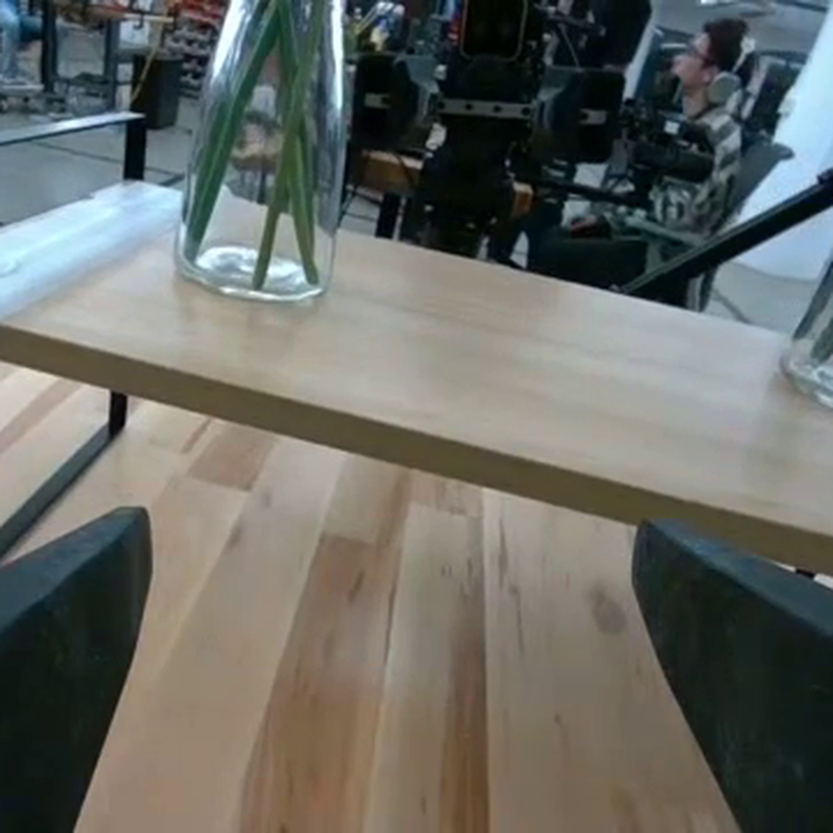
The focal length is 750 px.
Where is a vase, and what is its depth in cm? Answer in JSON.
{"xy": [262, 207], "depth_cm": 26.2}
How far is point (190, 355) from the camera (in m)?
0.22
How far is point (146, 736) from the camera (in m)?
0.27
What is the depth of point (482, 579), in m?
0.38
